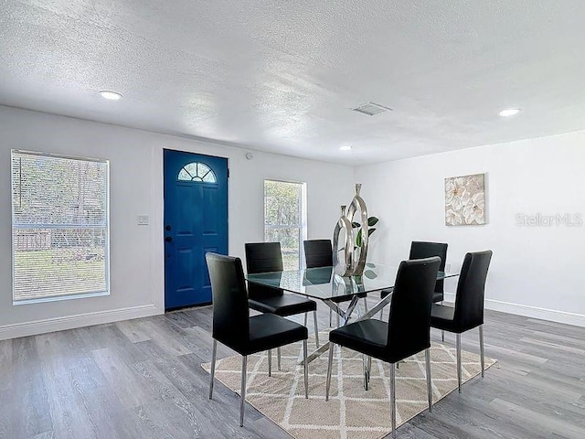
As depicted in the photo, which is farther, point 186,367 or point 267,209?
point 267,209

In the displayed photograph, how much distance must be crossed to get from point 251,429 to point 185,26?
89.5 inches

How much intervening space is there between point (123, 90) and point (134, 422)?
2420 millimetres

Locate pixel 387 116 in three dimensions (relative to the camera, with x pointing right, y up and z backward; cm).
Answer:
(96, 105, -346)

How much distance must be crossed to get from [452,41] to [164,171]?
3444 millimetres

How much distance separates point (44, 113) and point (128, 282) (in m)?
1.98

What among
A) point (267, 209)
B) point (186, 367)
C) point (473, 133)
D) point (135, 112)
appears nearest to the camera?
point (186, 367)

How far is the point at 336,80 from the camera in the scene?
256cm

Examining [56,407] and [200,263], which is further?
[200,263]

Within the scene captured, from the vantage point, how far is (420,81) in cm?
259

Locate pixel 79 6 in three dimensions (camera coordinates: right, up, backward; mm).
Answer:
(-1056, 1056, -1690)

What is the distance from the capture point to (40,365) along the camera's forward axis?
108 inches

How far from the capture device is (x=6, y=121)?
3.28 meters

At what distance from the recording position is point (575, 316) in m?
3.96

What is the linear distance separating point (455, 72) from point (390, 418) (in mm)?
2330

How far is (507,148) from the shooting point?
454cm

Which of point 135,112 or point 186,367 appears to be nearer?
point 186,367

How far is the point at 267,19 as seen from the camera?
5.88ft

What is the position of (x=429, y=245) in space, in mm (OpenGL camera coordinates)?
(1447, -276, -3600)

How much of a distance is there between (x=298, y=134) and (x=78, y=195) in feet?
8.46

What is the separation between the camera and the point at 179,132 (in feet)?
13.5

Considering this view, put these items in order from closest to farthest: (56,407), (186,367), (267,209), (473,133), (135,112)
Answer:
(56,407) → (186,367) → (135,112) → (473,133) → (267,209)

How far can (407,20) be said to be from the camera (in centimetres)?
180
